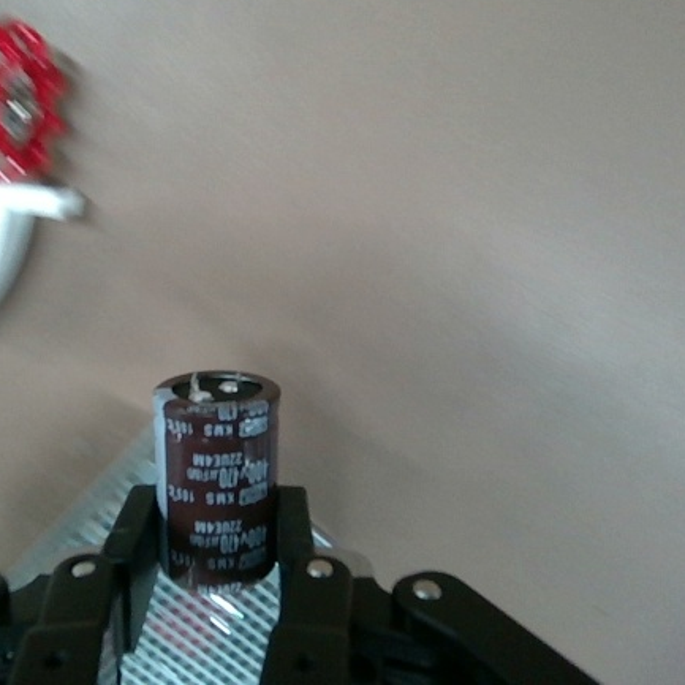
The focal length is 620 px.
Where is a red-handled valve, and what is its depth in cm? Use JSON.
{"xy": [5, 97], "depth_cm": 19.2}
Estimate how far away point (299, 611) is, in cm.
10.3
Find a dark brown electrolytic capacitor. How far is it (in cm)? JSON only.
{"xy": [214, 473], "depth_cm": 13.2}
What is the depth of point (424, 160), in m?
0.23
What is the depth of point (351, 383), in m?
0.25
